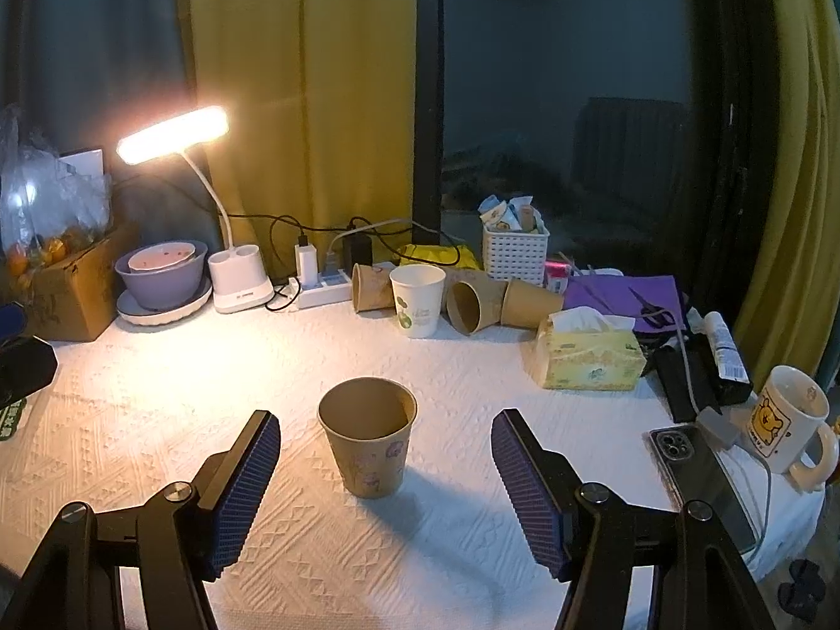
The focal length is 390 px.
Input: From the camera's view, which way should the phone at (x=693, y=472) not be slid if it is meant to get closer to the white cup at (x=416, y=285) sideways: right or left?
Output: Right
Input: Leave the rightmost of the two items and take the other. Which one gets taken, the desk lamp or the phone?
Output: The desk lamp
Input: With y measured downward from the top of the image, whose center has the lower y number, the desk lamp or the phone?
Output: The desk lamp
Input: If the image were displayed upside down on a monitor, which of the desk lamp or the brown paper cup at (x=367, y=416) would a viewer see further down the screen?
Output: The desk lamp
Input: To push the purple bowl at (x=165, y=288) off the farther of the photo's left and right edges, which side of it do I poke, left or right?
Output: Left
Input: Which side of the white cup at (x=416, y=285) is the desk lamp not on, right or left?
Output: Right
